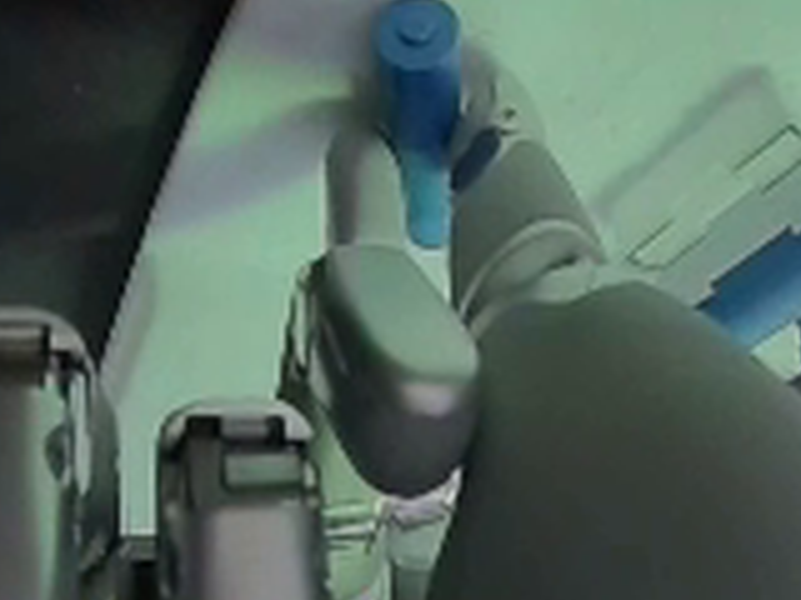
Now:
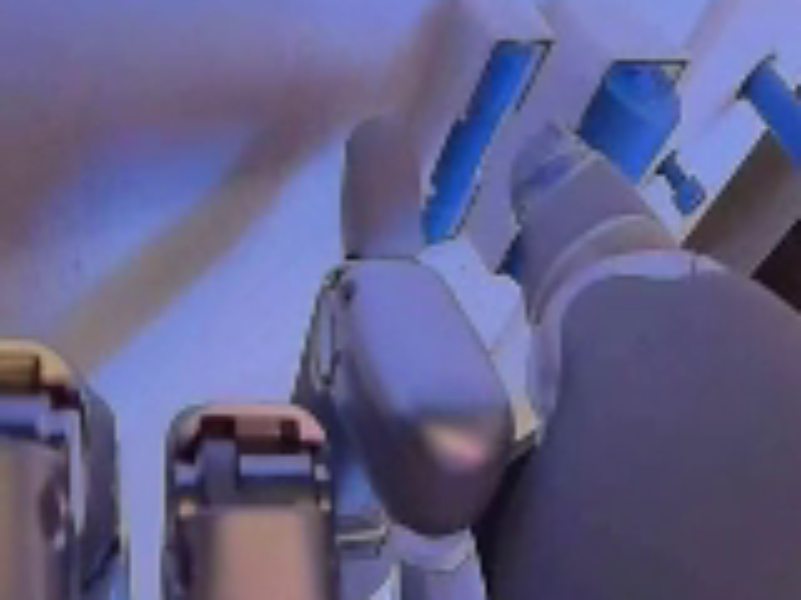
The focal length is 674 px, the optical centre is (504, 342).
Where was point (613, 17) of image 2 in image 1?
out of view
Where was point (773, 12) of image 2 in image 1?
out of view
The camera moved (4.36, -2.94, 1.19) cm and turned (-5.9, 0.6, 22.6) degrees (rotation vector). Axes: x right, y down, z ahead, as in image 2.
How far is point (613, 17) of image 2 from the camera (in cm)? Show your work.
Same point in image 1: out of view, so can't triangulate
Depth by eye ≈ 16.3 cm
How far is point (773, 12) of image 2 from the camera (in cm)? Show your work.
Same point in image 1: out of view, so can't triangulate
Depth by eye ≈ 24.4 cm
